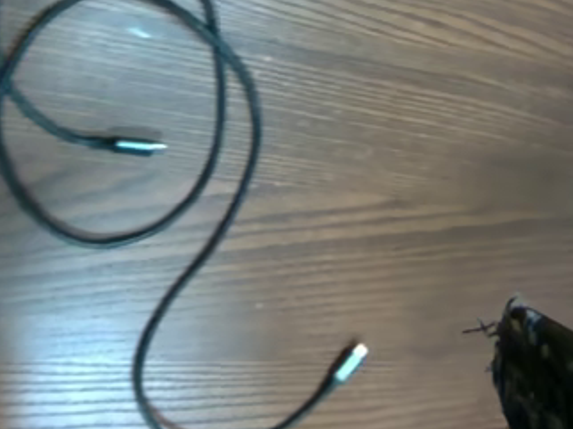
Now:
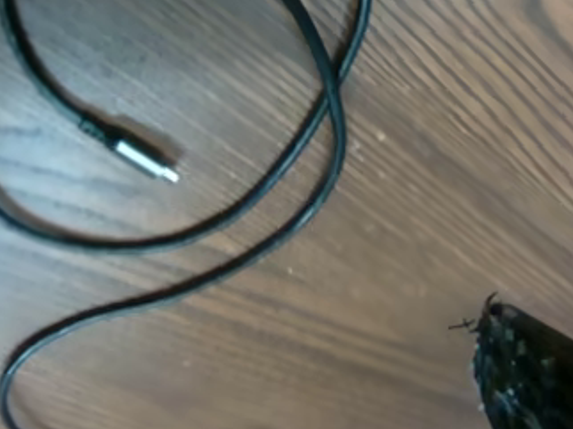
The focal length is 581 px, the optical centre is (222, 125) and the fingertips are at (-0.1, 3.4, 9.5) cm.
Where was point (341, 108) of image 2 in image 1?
[232, 53]
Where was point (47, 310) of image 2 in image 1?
[138, 312]
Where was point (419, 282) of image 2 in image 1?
[362, 145]
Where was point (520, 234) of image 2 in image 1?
[393, 76]
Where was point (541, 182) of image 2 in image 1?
[377, 36]
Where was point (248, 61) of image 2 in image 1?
[163, 54]
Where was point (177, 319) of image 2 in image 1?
[227, 268]
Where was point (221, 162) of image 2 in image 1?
[186, 127]
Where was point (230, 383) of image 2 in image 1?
[299, 306]
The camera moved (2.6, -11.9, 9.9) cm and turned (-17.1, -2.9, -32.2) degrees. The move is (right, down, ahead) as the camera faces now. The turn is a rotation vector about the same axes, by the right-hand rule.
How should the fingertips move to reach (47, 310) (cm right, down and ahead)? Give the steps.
Same point in image 1: (138, 312)
Lens distortion: small
Without the rotation = (138, 312) rotated by (17.1, 2.9, 32.2) degrees = (133, 79)
Disparity in y = 79 - 310 = -231 px
Pixels from centre = 79 - 125 = -46 px
Depth = (focal length * move down - pixels from centre * move ahead) / disparity = (581 * (-11.9) - (-46) * 9.9) / (-231) = (-6913.9 - (-455.4)) / (-231) = -6458.5 / (-231) = 28.0 cm
Right of the camera = (x - centre x) * depth / focal length = (47 - 222) * 28.0 / 581 = -8.4 cm
Down from the camera = (y - centre y) * depth / focal length = (310 - 125) * 28.0 / 581 = 8.9 cm
Offset = (right, down, depth) - fingertips = (-8.4, 8.9, 28.0) - (-0.1, 3.4, 9.5) = (-8.3, 5.5, 18.5) cm
Would the fingertips close on that exact spot? no
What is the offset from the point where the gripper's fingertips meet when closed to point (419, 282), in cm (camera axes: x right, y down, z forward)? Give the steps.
Same point in image 1: (362, 145)
Lens distortion: small
Without the rotation = (362, 145) rotated by (17.1, 2.9, 32.2) degrees = (410, 60)
Disparity in y = 60 - 282 = -222 px
Pixels from centre = 60 - 125 = -65 px
Depth = (focal length * move down - pixels from centre * move ahead) / disparity = (581 * (-11.9) - (-65) * 9.9) / (-222) = (-6913.9 - (-643.5)) / (-222) = -6270.4 / (-222) = 28.2 cm
Right of the camera = (x - centre x) * depth / focal length = (419 - 222) * 28.2 / 581 = 9.6 cm
Down from the camera = (y - centre y) * depth / focal length = (282 - 125) * 28.2 / 581 = 7.6 cm
Offset = (right, down, depth) - fingertips = (9.6, 7.6, 28.2) - (-0.1, 3.4, 9.5) = (9.7, 4.2, 18.7) cm
Would the fingertips close on that exact spot? no
